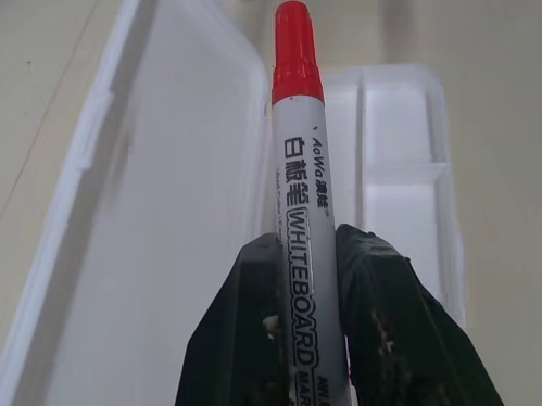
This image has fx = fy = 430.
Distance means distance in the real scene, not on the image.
how far between the point at column 172, row 4 and the point at column 7, row 201

~166 mm

The point at column 54, row 290 further away than the point at column 339, row 326? True or false?

true

depth of the point at column 172, row 4

~172 mm

Would you say the point at column 464, row 279 sits under 360 mm away from the camera? True or false?

true

